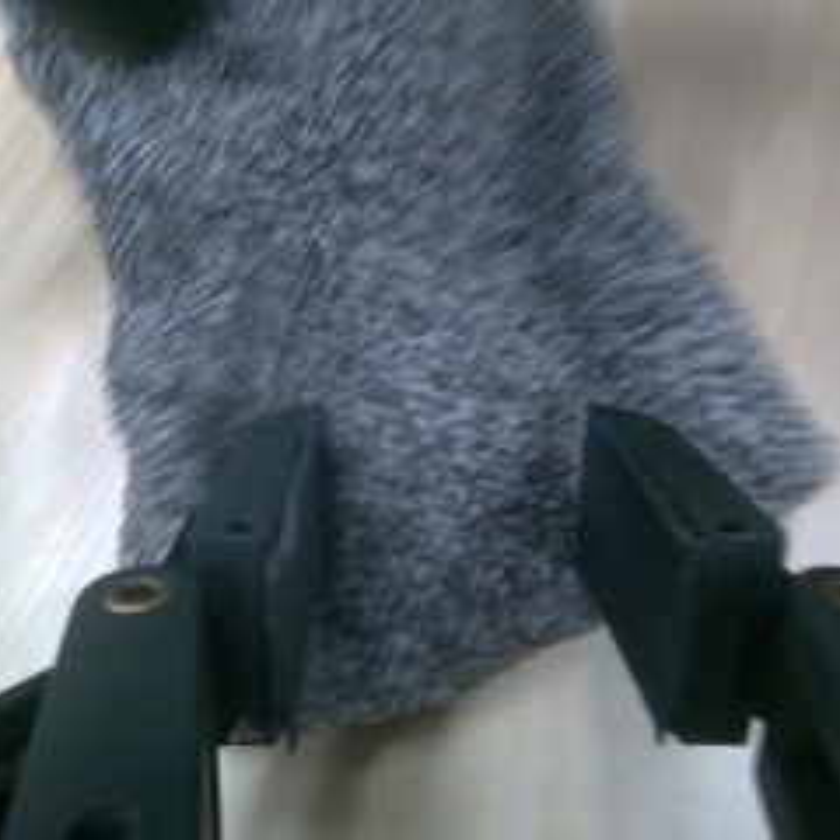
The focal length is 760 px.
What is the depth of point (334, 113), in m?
0.125
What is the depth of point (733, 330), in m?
0.116
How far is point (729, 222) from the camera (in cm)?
15.9
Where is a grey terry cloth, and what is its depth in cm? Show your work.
Position in the image: (400, 253)
Edge pixels: (110, 384), (698, 255)
Size in pixels = √((698 − 110)² + (384 − 255)²) = 602 px
Physical size ≈ 9.7 cm
Depth = focal length × physical size / size in pixels = 760 × 9.7 / 602 = 12.2 cm
